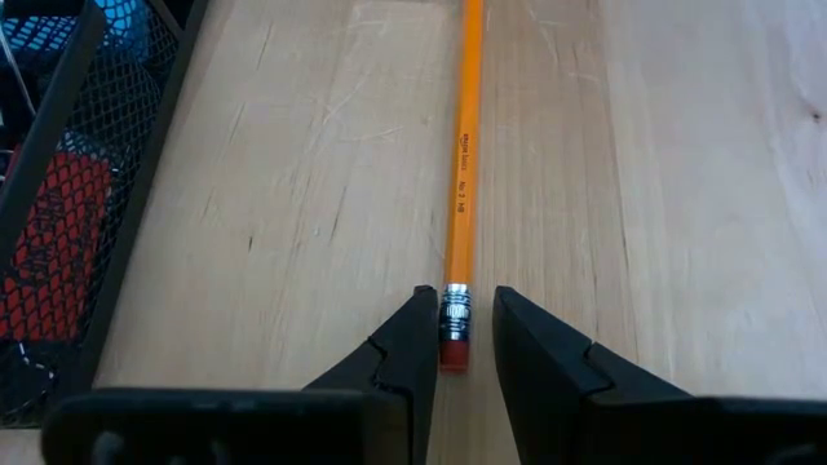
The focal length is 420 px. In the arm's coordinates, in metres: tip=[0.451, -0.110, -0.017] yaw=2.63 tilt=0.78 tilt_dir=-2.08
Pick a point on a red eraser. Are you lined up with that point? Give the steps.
Red eraser: at (452, 348)
Going straight down, the gripper lands at: (456, 309)
Error right in the picture ≈ -0.002 m
Error up in the picture ≈ -0.013 m
Picture right, in the arm's axes = (cos(yaw), sin(yaw)) = (cos(2.63), sin(2.63)) = (-0.872, 0.490)
Picture up, in the arm's axes = (-sin(yaw), cos(yaw)) = (-0.490, -0.872)
Move = error right × picture right + error up × picture up = -0.002 × (-0.872, 0.490) + (-0.013) × (-0.490, -0.872) = (0.008, 0.010) m
Goal = tip + move = (0.451, -0.110) + (0.008, 0.010) = (0.459, -0.100) m
Length of the move = √(0.008² + 0.010²) = 0.013 m
Lined up (within 0.02 m)? 0.013 < 0.02, so yes
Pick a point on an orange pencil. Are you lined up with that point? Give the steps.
Orange pencil: at (455, 309)
Going straight down, the gripper lands at: (456, 309)
Error right in the picture ≈ -0.002 m
Error up in the picture ≈ -0.003 m
Picture right, in the arm's axes = (cos(yaw), sin(yaw)) = (cos(2.63), sin(2.63)) = (-0.872, 0.490)
Picture up, in the arm's axes = (-sin(yaw), cos(yaw)) = (-0.490, -0.872)
Move = error right × picture right + error up × picture up = -0.002 × (-0.872, 0.490) + (-0.003) × (-0.490, -0.872) = (0.003, 0.002) m
Goal = tip + move = (0.451, -0.110) + (0.003, 0.002) = (0.454, -0.108) m
Length of the move = √(0.003² + 0.002²) = 0.004 m
Lined up (within 0.02 m)? 0.004 < 0.02, so yes
